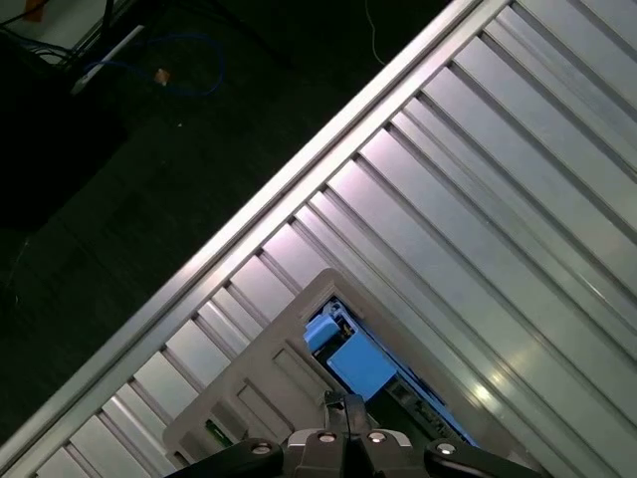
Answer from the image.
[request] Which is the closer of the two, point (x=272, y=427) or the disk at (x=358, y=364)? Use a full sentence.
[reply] Point (x=272, y=427) and the disk at (x=358, y=364) differ in depth, and the closer of them is the disk at (x=358, y=364).
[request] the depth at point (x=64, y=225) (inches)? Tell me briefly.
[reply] The range from the camera to point (x=64, y=225) is 45.7 inches.
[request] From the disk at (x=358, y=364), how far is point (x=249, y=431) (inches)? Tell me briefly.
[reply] From the disk at (x=358, y=364) to point (x=249, y=431) it is 7.4 inches.
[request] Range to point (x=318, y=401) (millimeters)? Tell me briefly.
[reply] Measured from the camera, point (x=318, y=401) is 317 millimeters away.
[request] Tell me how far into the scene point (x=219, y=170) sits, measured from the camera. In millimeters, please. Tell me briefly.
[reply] Measured from the camera, point (x=219, y=170) is 1153 millimeters away.
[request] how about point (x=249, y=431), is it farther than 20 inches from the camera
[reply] no
